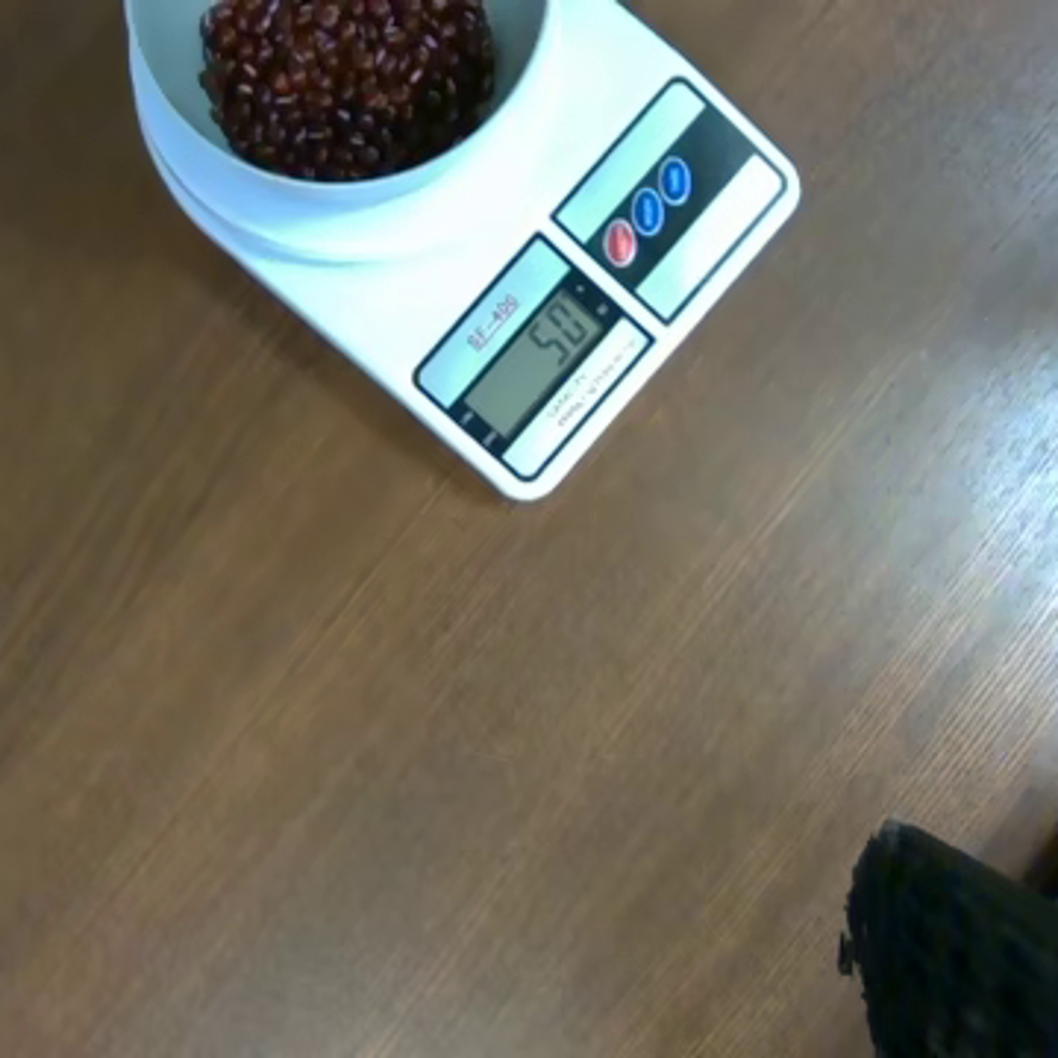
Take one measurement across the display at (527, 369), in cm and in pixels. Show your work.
Physical span ≈ 5.1 cm
Edge pixels: (484, 418), (582, 309)
Span in pixels = √((582 − 484)² + (418 − 309)²) = 147 px
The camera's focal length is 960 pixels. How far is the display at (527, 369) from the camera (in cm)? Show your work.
Distance = focal length × physical span / span in pixels = 960 × 5.1 / 147 = 33.3 cm
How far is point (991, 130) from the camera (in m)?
0.349
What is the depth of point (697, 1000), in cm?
33.7
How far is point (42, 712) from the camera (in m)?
0.344
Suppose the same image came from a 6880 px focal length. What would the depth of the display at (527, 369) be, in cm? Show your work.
Distance = focal length × physical span / span in pixels = 6880 × 5.1 / 147 = 238.7 cm
